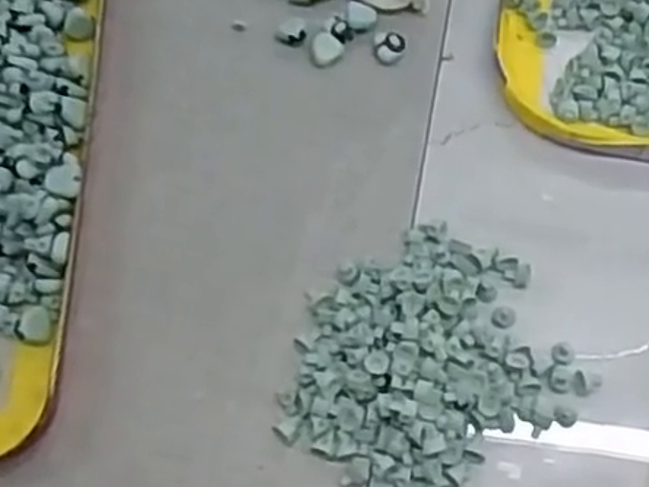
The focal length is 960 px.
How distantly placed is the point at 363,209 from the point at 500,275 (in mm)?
56

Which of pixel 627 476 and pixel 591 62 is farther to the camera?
pixel 591 62

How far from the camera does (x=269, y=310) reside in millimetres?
343

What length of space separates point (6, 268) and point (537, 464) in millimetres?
191

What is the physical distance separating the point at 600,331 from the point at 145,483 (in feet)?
0.525

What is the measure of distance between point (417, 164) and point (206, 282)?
0.286 ft

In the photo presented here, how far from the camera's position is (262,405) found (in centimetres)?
33.2

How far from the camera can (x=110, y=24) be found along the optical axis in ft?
1.255

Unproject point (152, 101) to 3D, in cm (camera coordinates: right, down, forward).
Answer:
(-6.2, -5.3, 37.2)

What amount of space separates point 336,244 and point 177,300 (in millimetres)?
57

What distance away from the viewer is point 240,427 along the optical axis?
33.1 centimetres

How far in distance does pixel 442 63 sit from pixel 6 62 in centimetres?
15.8

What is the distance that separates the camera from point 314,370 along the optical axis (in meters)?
0.330

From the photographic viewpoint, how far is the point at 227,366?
0.337m

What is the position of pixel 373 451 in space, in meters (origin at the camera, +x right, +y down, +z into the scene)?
(0.017, 0.068, 0.325)

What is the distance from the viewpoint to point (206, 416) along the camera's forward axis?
1.092ft

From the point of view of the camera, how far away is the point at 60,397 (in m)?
0.340

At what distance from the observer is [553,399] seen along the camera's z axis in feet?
1.070

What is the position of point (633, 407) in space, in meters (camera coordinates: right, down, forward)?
(0.107, 0.057, 0.326)
